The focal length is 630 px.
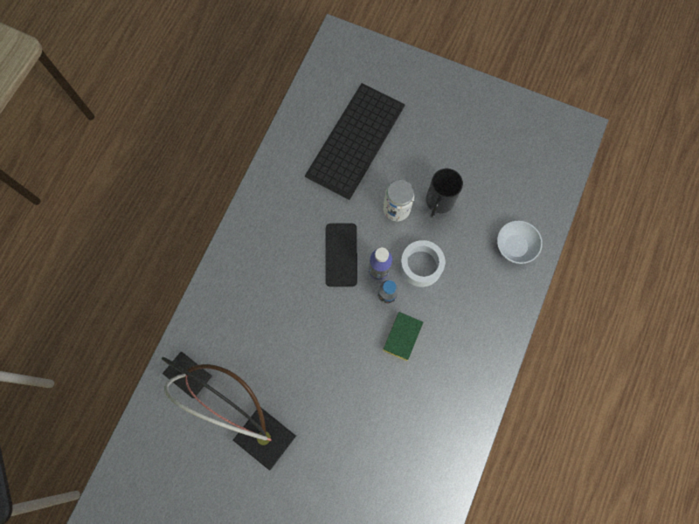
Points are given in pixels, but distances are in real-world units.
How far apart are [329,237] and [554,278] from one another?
1052mm

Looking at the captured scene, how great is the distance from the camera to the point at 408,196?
146.4cm

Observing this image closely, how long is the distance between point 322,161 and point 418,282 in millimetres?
396

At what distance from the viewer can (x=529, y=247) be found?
154.9 cm

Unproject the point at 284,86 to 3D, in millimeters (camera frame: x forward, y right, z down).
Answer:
(2441, -253, -680)

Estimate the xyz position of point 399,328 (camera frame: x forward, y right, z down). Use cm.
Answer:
(147.4, 11.8, 15.7)

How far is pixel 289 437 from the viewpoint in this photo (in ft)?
4.608

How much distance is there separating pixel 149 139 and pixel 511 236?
1.475 metres

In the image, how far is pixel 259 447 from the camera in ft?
4.588

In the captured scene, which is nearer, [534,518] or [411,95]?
[411,95]

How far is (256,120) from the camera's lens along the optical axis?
2402 mm

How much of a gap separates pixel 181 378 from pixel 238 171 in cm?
108.8

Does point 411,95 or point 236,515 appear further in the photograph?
point 411,95

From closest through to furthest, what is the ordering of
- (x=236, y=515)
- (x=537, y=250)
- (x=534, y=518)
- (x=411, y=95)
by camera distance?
1. (x=236, y=515)
2. (x=537, y=250)
3. (x=411, y=95)
4. (x=534, y=518)

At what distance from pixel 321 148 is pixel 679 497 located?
5.340 feet

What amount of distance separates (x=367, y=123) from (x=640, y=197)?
1253 mm

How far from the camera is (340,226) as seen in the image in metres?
1.559

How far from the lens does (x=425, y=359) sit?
1.484 metres

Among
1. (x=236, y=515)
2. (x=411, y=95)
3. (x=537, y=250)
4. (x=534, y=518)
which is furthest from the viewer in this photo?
(x=534, y=518)

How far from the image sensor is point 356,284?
152.2cm

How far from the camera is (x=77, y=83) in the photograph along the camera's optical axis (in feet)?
8.008

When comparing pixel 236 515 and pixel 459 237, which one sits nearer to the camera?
pixel 236 515

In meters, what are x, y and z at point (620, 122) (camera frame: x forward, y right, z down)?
(2.407, 1.038, -0.533)
